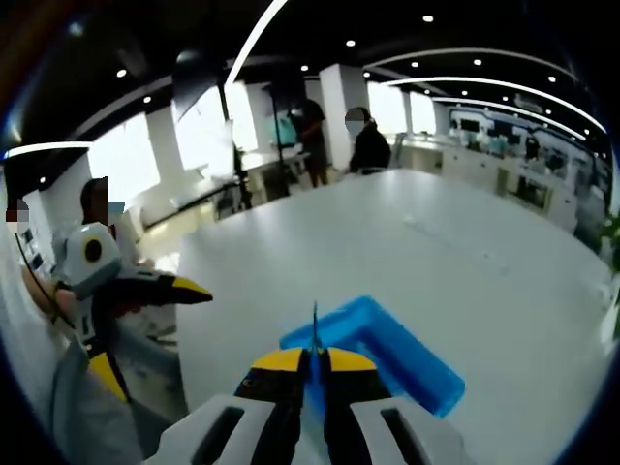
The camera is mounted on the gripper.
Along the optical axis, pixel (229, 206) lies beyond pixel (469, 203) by 1.44 meters.
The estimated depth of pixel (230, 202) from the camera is 2.01 meters.
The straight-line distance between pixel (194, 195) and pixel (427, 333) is 0.81 meters.
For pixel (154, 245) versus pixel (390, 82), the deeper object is pixel (390, 82).
